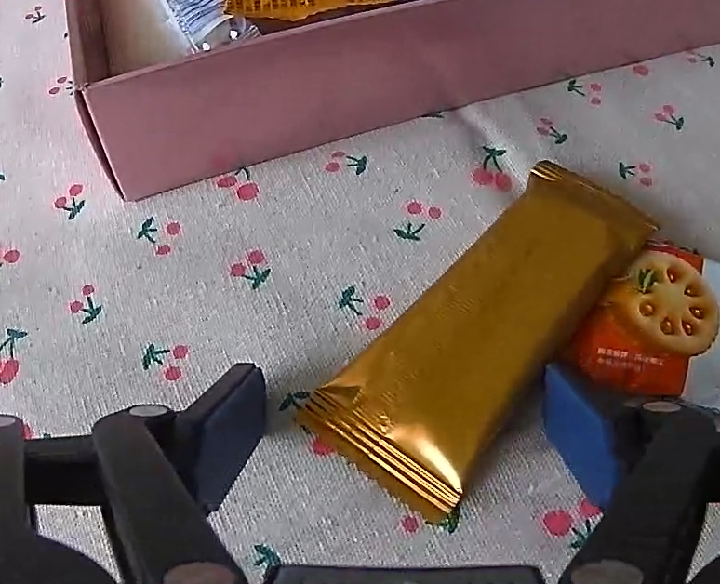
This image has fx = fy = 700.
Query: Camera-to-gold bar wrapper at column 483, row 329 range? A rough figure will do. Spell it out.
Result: Sixteen centimetres
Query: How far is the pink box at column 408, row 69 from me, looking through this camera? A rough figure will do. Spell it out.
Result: Twenty centimetres
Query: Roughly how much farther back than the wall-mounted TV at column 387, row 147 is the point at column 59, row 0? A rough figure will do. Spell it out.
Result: Wall-mounted TV not found
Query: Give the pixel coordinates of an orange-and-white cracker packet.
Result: column 687, row 338
